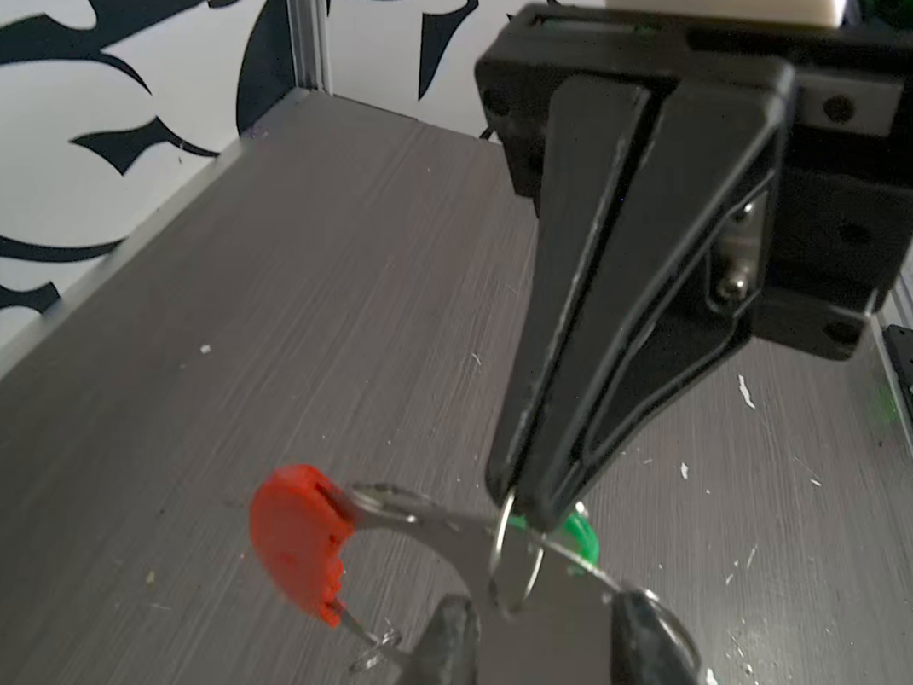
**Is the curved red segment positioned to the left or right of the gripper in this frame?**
Left.

